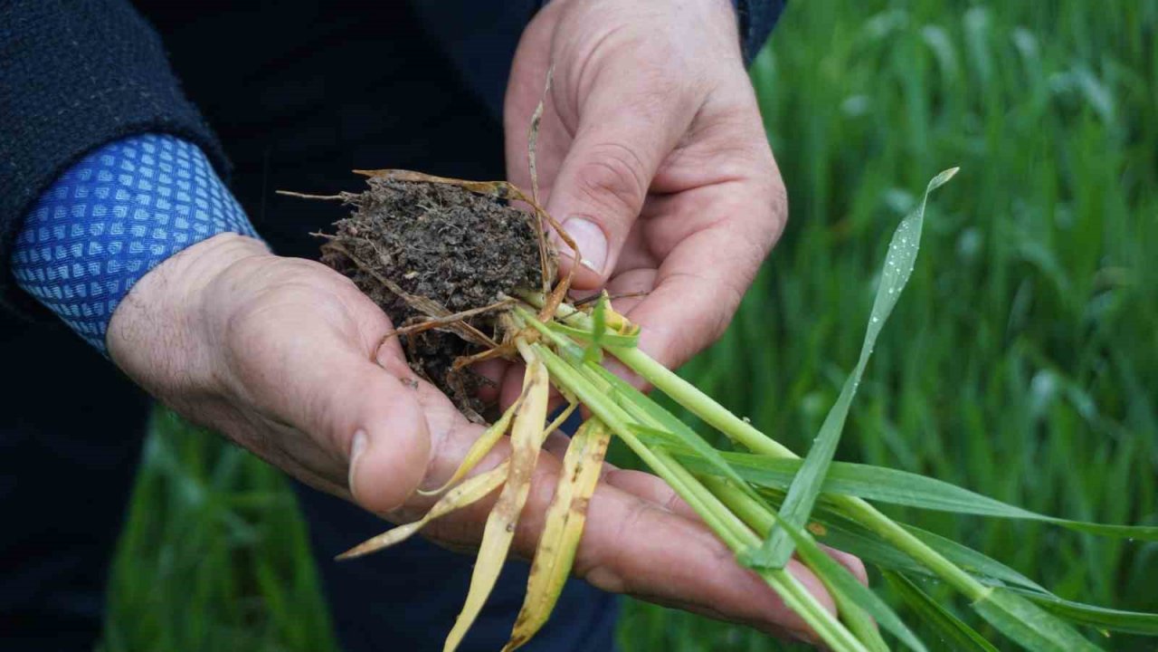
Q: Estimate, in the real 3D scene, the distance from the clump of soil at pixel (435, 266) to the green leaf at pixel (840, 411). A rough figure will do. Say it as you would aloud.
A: Thirteen centimetres.
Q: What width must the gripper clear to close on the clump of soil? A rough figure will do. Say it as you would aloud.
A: Six centimetres.
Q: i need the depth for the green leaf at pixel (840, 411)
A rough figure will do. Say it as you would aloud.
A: Forty centimetres.
